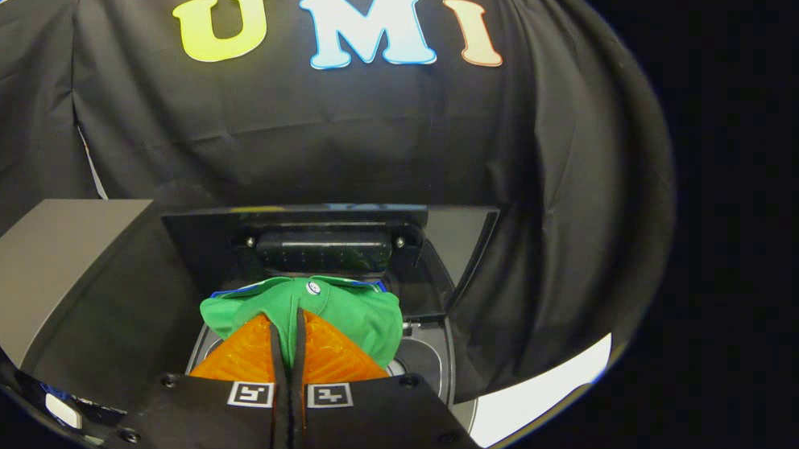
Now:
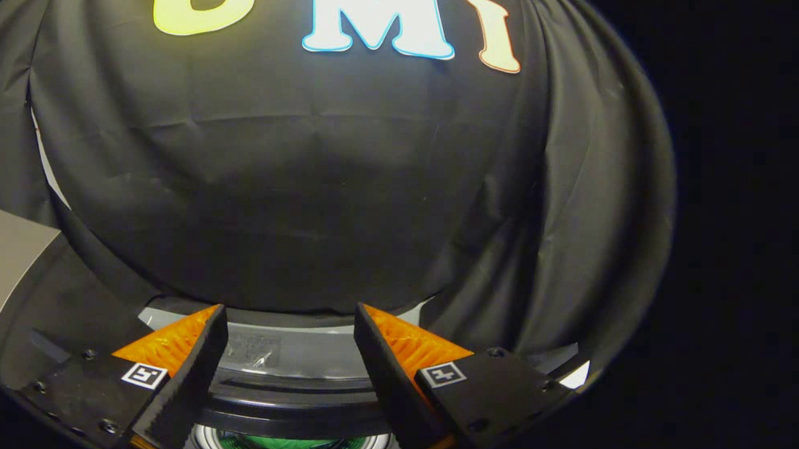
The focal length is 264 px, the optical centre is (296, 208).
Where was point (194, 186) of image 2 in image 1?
[233, 188]
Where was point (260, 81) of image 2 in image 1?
[280, 97]
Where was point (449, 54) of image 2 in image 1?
[431, 58]
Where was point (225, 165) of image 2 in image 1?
[259, 168]
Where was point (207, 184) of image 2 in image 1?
[244, 186]
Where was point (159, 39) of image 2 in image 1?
[191, 65]
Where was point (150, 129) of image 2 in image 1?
[191, 143]
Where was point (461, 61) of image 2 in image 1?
[445, 62]
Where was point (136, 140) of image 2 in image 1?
[179, 152]
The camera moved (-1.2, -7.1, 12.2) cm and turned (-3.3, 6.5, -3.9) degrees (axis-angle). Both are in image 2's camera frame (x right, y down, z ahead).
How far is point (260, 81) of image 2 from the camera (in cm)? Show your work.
Match in image 1: (280, 97)
Lens distortion: too large to triangulate
Depth ≈ 55.5 cm
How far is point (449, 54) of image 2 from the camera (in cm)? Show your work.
Match in image 1: (431, 58)
Lens distortion: too large to triangulate
Depth ≈ 44.9 cm
